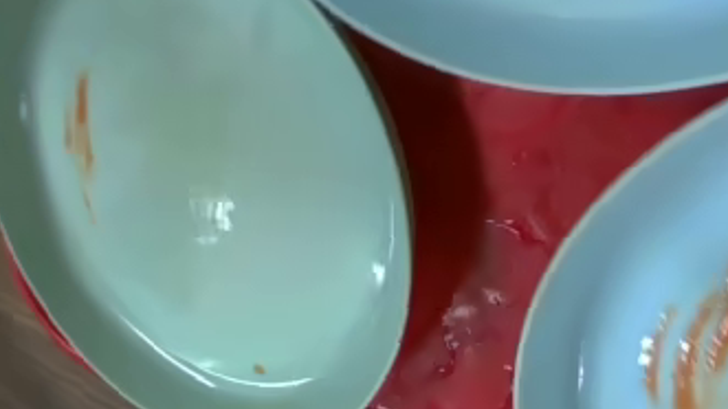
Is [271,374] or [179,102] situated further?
[271,374]

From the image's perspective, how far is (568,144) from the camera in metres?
0.175

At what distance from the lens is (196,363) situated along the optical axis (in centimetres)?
27.3

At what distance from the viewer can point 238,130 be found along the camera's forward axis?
0.726ft

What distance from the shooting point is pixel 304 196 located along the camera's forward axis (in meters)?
0.217

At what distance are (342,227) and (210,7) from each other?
7.6 centimetres

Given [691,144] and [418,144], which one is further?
[418,144]

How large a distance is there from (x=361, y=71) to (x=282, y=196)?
6.2cm

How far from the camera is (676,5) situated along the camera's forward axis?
0.150 meters

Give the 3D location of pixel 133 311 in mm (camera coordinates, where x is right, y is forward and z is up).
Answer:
(-95, 283, -44)

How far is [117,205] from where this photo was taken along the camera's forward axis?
0.264m

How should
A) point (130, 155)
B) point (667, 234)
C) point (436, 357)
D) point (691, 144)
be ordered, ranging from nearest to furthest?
point (691, 144), point (667, 234), point (436, 357), point (130, 155)

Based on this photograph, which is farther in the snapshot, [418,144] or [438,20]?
[418,144]

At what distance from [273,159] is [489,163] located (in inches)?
2.65

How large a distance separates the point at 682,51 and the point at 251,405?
0.601ft

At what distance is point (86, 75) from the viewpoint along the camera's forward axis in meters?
0.247

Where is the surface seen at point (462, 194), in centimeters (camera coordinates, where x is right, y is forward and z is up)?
(2.6, 19.4, 0.3)

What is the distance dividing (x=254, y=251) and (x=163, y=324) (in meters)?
0.066

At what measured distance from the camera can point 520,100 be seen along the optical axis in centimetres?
17.7

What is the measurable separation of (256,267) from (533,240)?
3.73 inches

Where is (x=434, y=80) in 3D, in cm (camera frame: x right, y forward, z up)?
(1.7, 18.5, 3.2)

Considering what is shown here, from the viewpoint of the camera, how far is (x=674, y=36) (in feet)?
0.484

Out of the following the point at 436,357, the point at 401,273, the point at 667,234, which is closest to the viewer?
the point at 667,234
